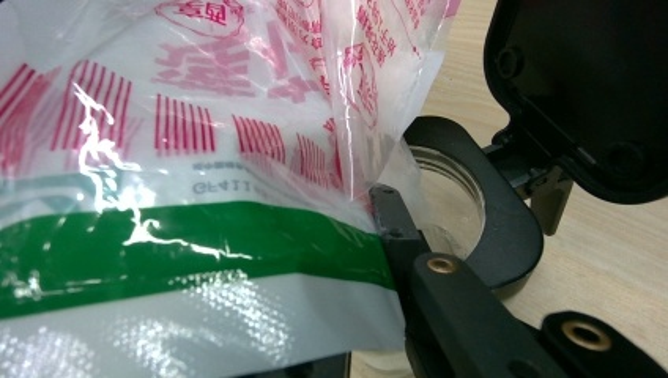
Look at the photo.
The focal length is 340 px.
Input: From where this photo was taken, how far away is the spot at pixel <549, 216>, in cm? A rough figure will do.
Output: 14 cm
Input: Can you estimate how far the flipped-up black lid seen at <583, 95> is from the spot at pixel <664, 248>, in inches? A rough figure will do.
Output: 5 in
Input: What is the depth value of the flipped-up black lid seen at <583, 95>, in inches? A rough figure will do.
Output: 4 in
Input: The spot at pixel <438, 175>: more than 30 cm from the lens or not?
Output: nope
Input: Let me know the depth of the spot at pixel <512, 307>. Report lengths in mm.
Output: 164 mm
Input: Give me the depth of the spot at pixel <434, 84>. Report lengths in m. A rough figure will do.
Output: 0.27 m
